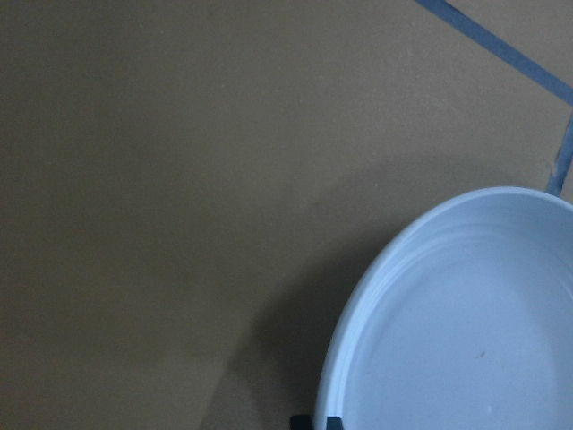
[INFO] farther target (the point at (458, 275), the point at (151, 394)): the point at (458, 275)
[INFO] the point at (316, 64) z-depth: 8in
[INFO] the point at (469, 31) camera depth: 8in
[INFO] the point at (103, 101) depth estimate: 7in
[INFO] the point at (424, 403) depth from viewpoint: 8in
